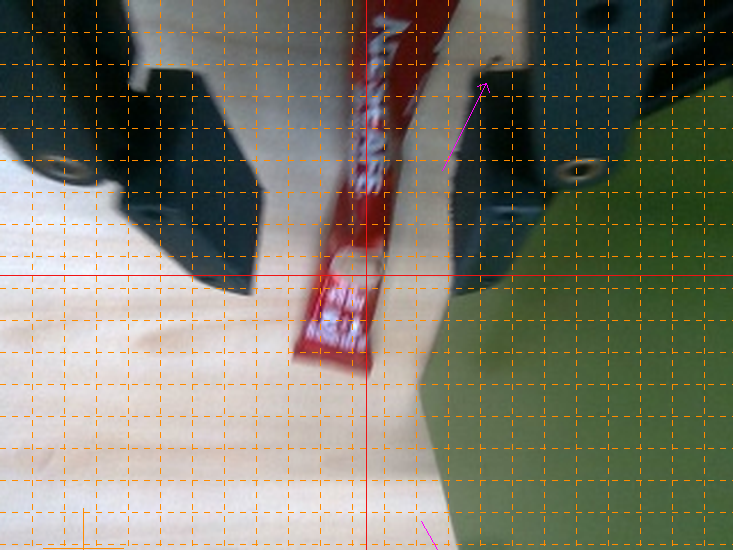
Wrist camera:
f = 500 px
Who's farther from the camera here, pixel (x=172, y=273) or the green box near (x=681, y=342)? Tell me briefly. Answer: The farther one is pixel (x=172, y=273).
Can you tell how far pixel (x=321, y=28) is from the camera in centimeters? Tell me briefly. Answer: Depth: 11.4 centimeters.
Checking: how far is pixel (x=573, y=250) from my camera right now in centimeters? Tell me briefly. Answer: Somewhere near 9.8 centimeters.
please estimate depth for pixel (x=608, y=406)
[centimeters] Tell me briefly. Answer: The depth is 8.6 centimeters.
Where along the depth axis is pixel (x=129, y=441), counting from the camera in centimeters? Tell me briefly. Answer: Close to 18.9 centimeters.
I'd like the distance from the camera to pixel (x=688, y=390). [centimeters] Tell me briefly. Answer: Maybe 6.9 centimeters.
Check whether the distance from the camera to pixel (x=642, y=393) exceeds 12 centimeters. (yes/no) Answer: No
